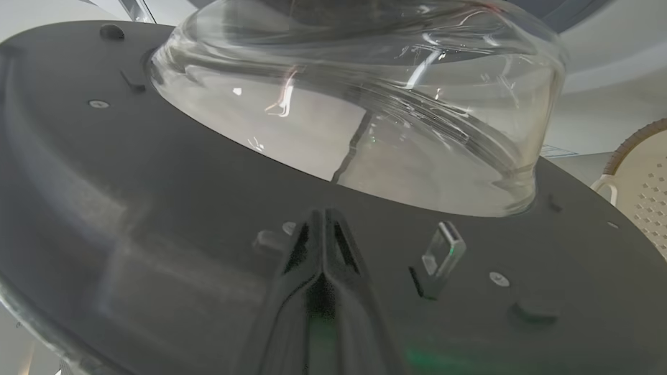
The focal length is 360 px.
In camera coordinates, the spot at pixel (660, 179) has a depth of 40.8 cm.
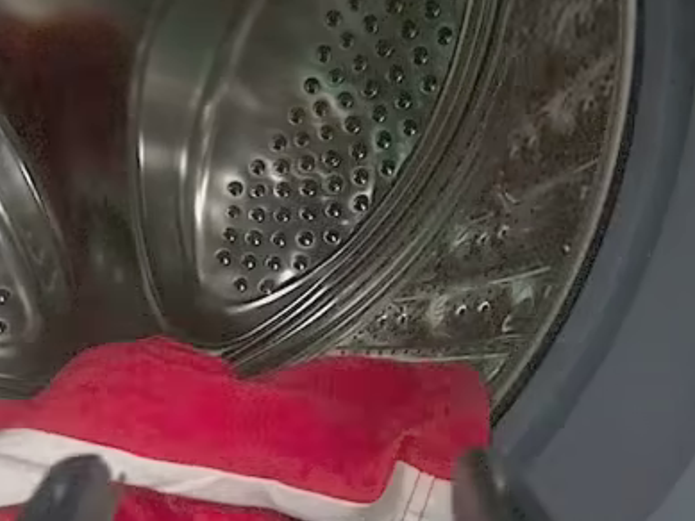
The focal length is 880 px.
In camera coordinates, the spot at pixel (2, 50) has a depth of 39.8 cm.
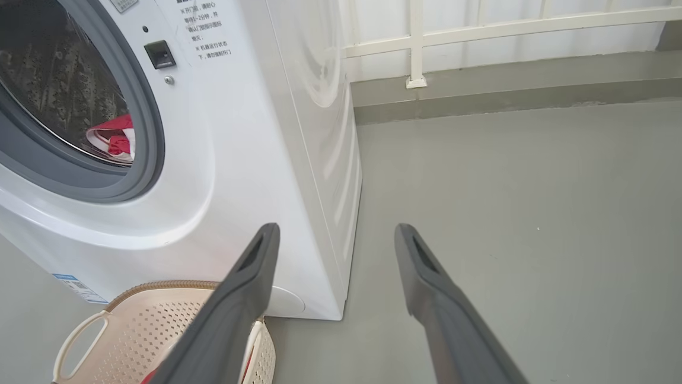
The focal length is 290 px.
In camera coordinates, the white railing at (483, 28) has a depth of 94.9 cm.
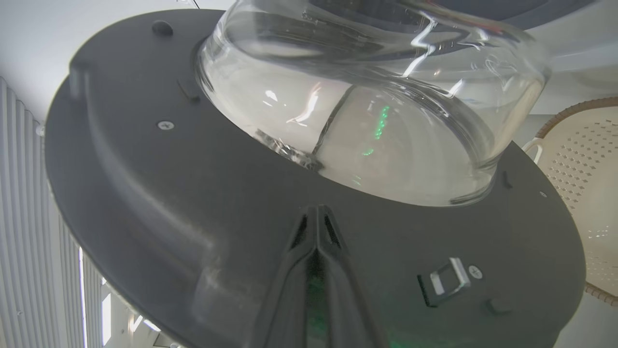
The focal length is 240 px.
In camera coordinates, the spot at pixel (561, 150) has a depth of 34.2 cm.
